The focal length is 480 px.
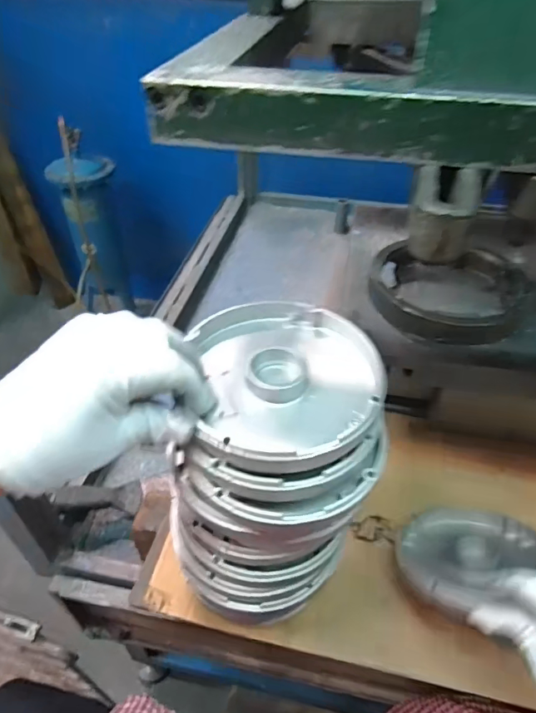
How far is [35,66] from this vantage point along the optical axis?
151.2 cm

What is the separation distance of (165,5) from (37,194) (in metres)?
0.786

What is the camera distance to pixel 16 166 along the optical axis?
5.707 feet

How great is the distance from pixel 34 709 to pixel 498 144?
1.870 ft

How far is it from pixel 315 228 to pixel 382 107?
991 millimetres

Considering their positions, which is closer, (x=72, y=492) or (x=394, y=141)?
(x=394, y=141)

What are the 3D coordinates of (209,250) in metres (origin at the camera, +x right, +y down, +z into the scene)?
(-0.138, -0.250, 1.126)

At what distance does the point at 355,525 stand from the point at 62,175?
1397 millimetres

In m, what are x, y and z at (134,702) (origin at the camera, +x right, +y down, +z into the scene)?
(-0.119, 0.308, 0.424)

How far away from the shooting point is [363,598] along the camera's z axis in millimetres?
455

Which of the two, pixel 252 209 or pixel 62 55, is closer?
pixel 252 209

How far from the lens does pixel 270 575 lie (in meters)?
0.346

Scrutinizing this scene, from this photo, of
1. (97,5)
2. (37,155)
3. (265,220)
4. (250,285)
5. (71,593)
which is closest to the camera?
(71,593)

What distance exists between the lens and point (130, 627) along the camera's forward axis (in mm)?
665

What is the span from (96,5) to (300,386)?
165.7 cm

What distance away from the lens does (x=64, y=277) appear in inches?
78.84

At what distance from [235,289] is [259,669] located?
70.0cm

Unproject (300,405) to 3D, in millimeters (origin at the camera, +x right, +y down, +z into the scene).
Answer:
(22, 33, 322)

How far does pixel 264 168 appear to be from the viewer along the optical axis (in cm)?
153.9

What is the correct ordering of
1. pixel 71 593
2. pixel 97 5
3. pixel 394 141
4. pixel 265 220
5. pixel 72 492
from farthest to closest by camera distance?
pixel 97 5 → pixel 265 220 → pixel 72 492 → pixel 71 593 → pixel 394 141

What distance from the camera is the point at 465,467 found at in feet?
1.891

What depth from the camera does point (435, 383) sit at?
1.908 ft

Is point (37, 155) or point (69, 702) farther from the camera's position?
point (37, 155)
